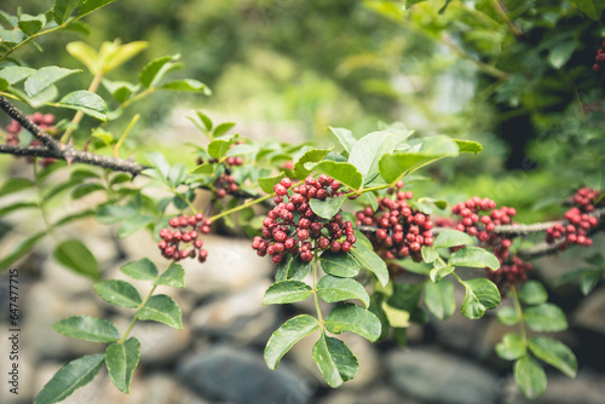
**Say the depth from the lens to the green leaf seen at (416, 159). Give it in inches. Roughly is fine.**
8

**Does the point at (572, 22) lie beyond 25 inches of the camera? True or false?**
False.

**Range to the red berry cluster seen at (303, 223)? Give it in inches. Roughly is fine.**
9

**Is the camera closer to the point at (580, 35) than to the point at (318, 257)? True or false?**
False.

